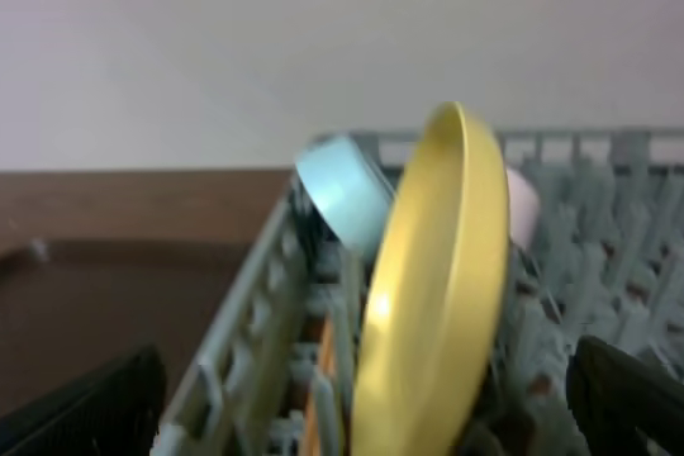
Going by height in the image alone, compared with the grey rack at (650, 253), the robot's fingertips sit lower.
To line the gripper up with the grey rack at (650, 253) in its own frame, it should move 26.3 centimetres right and 10.6 centimetres down.
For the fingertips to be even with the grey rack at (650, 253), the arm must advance 25.7 centimetres.
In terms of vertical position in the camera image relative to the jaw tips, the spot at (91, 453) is further down.
